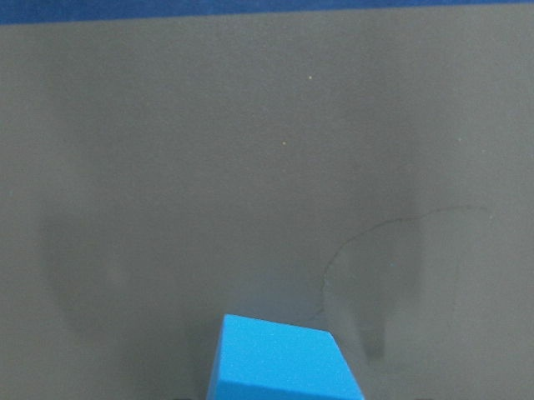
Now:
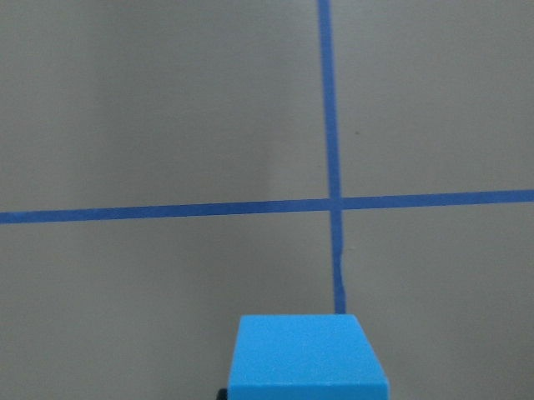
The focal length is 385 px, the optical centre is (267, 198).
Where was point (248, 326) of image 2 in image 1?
moved
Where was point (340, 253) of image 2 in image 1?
out of view
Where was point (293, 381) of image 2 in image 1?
moved
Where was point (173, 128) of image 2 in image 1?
out of view
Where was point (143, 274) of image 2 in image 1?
out of view
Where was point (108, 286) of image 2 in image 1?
out of view
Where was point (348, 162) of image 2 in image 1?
out of view
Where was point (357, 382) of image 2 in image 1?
moved
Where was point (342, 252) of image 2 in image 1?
out of view
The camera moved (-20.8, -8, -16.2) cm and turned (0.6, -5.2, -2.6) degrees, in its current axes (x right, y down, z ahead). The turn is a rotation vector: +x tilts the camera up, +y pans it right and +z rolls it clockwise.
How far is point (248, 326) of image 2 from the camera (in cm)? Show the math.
Match in image 1: it moved, so can't triangulate
Estimated depth ≈ 15.1 cm
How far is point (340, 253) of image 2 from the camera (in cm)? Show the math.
Match in image 1: out of view, so can't triangulate
Estimated depth ≈ 32.4 cm
